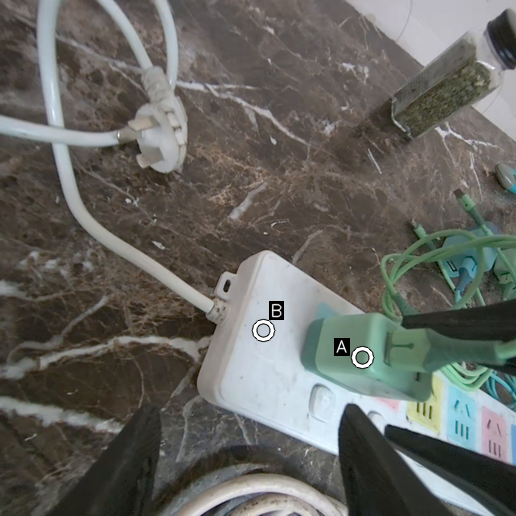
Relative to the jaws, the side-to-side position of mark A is 1.9 inches right.
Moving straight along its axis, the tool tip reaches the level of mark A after 1.1 inches.
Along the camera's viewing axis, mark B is 5.8 inches out.
